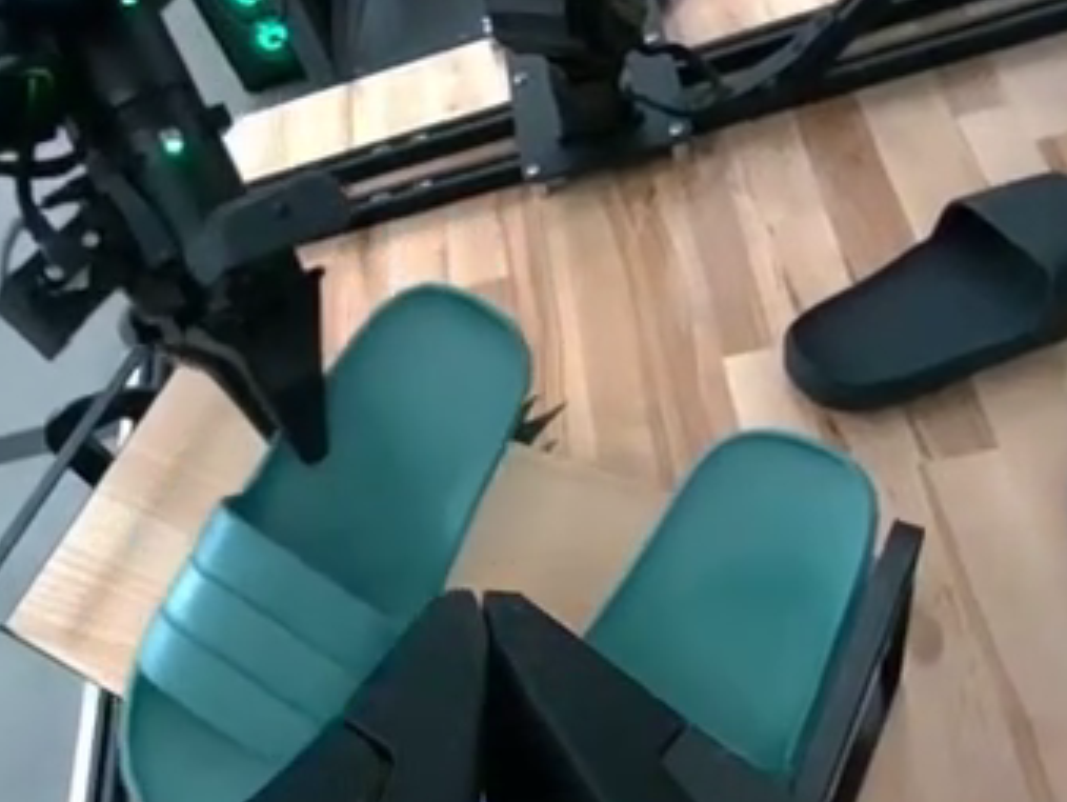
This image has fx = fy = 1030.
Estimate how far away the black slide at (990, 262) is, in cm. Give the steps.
Real size ≈ 9.4 cm
Edge pixels: (966, 200), (1026, 353)
Size in the image = sqrt((1026 - 966)^2 + (353 - 200)^2) = 164 px
Distance = focal length * real size / size in the image = 1030 * 9.4 / 164 = 59.0 cm
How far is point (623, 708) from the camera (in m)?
0.08
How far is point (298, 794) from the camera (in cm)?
6.3
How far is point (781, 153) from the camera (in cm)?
72.5
